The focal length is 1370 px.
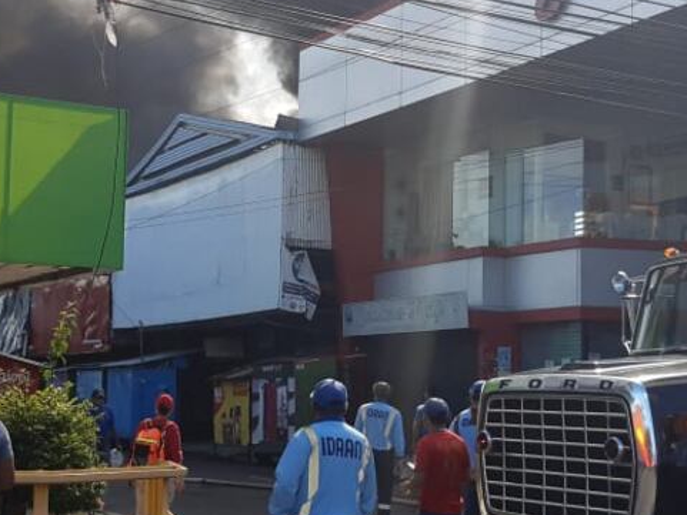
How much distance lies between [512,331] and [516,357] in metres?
0.56

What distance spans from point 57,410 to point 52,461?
0.54 m

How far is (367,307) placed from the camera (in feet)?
104

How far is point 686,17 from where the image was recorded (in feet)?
78.9

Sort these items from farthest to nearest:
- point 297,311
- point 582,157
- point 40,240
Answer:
1. point 297,311
2. point 582,157
3. point 40,240

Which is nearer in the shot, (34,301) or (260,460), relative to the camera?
(260,460)

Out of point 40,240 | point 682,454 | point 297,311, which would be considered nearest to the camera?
point 682,454

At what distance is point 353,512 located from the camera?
22.2 feet

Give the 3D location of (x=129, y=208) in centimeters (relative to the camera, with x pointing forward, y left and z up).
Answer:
(4100, 637, 145)

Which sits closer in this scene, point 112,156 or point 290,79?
point 112,156

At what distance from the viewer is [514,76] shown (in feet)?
89.2

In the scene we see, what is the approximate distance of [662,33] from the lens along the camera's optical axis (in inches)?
974

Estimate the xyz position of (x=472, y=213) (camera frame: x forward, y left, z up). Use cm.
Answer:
(3114, -293, 101)

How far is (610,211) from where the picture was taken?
1130 inches

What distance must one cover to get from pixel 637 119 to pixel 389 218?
774 centimetres

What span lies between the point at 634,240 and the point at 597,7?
5749mm

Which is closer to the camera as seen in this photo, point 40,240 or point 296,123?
point 40,240

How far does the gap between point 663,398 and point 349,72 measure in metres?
26.7

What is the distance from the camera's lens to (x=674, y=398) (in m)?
6.90

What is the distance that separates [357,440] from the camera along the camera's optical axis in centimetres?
693

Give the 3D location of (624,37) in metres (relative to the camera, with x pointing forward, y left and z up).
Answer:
(25.16, -5.19, 4.05)

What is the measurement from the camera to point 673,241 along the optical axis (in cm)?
2865

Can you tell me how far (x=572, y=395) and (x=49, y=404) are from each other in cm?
753
